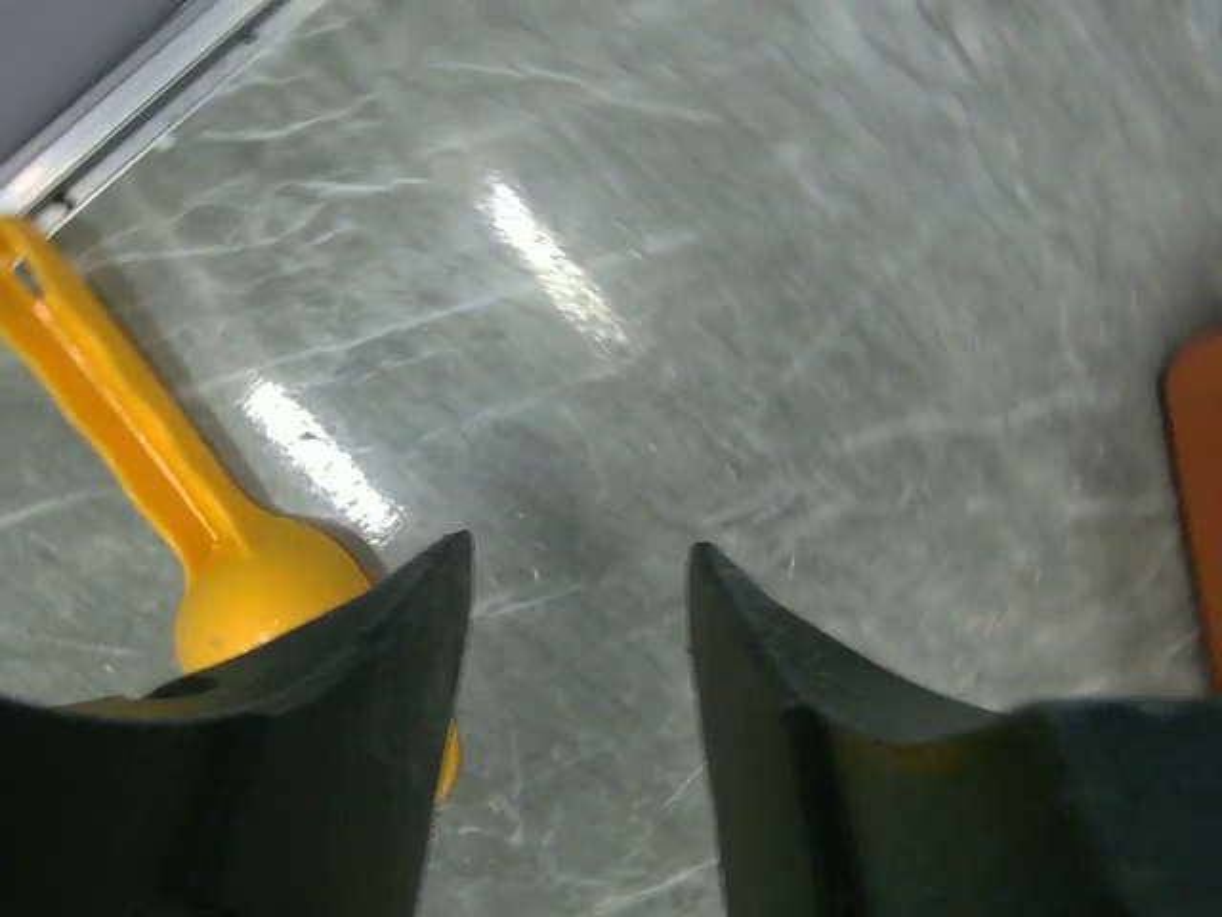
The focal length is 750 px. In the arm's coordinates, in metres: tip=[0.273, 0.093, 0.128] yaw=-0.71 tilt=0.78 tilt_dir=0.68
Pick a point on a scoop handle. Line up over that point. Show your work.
Scoop handle: pixel (100, 381)
Where the gripper would land: (536, 476)
Offset right in the picture ≈ -0.132 m
Offset up in the picture ≈ 0.032 m
Picture right, in the arm's axes = (cos(yaw), sin(yaw)) = (cos(-0.71), sin(-0.71)) = (0.758, -0.652)
Picture up, in the arm's axes = (-sin(yaw), cos(yaw)) = (0.652, 0.758)
Move = offset right · picture right + offset up · picture up = -0.132 · (0.758, -0.652) + 0.032 · (0.652, 0.758) = (-0.079, 0.110) m
New position = tip + move = (0.273, 0.093) + (-0.079, 0.110) = (0.194, 0.203) m
Length of the move = √((-0.079)² + 0.110²) = 0.135 m
Lined up before moving (within 0.02 m)? 0.135 ≥ 0.02, so no
